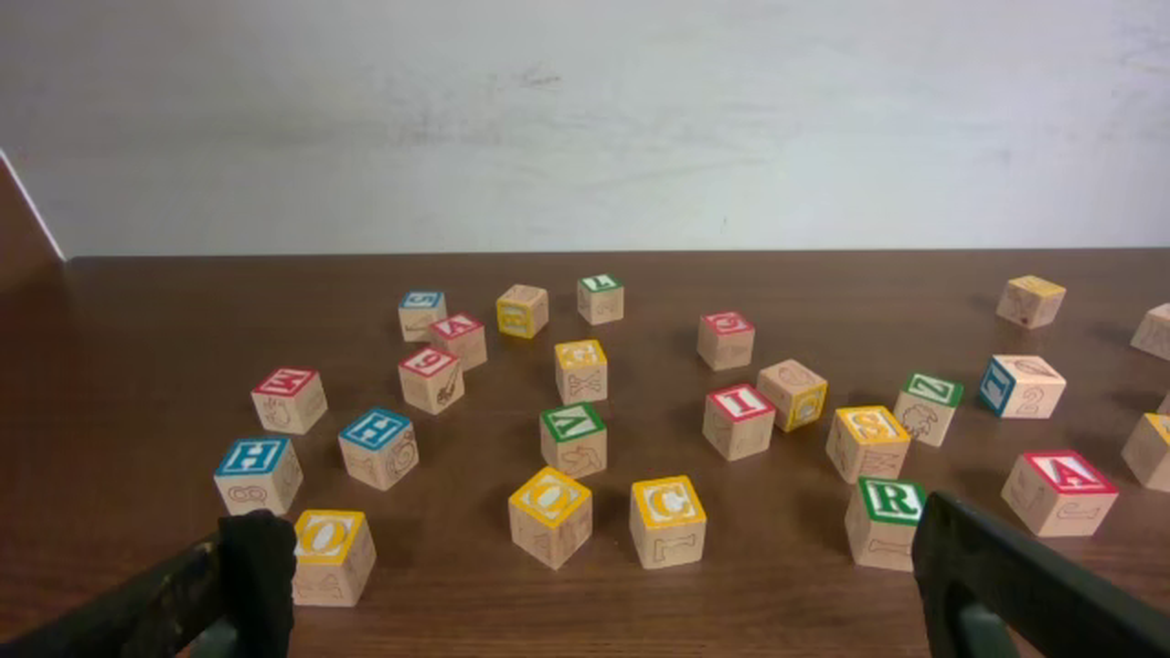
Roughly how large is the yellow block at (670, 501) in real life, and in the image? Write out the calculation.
True size ≈ 2.9 cm
Edges: (639, 506), (696, 497)
Size in the image = √((696 − 639)² + (506 − 497)²) = 58 px
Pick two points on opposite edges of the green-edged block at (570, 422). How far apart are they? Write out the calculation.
True size ≈ 2.9 cm
Edges: (549, 428), (599, 415)
Size in the image = √((599 − 549)² + (428 − 415)²) = 52 px
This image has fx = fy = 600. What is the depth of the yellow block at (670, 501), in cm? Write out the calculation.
Distance from the camera = focal length × true size ÷ size in the image = 600 × 2.9 ÷ 58 = 30.0 cm
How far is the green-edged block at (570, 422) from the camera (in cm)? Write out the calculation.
Distance from the camera = focal length × true size ÷ size in the image = 600 × 2.9 ÷ 52 = 33.5 cm
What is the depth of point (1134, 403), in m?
0.403
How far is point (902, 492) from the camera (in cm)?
29.3
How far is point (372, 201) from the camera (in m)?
0.613
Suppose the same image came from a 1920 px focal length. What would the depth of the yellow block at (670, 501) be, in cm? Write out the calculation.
Distance from the camera = focal length × true size ÷ size in the image = 1920 × 2.9 ÷ 58 = 96.0 cm
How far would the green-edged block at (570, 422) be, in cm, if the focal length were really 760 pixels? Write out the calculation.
Distance from the camera = focal length × true size ÷ size in the image = 760 × 2.9 ÷ 52 = 42.4 cm
